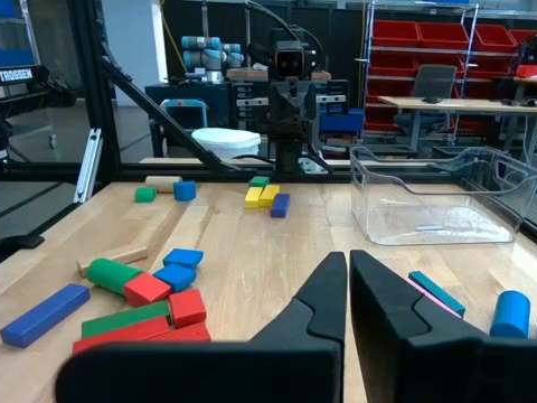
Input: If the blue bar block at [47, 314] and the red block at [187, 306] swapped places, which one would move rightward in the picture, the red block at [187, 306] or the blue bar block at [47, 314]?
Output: The blue bar block
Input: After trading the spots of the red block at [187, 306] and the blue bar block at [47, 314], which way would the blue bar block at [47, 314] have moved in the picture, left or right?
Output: Right
